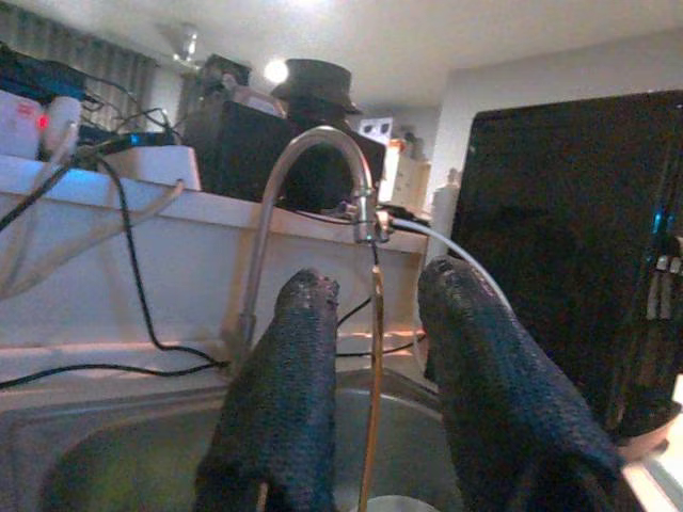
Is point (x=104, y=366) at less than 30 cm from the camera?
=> no
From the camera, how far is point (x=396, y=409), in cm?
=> The camera is 62.1 cm from point (x=396, y=409).
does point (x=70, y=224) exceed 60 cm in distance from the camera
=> no
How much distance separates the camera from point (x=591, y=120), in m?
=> 0.537 m from the camera.
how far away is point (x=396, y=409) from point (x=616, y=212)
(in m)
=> Roughly 0.387 m in a straight line.
